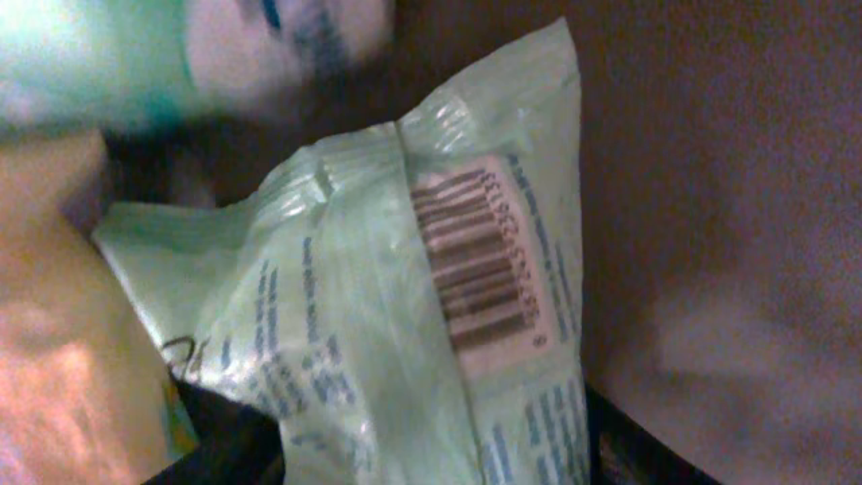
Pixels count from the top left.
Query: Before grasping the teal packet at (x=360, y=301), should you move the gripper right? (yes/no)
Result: No.
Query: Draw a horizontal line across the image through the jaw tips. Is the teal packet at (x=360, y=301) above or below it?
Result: Above.
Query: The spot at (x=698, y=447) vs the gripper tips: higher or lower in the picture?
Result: Lower.
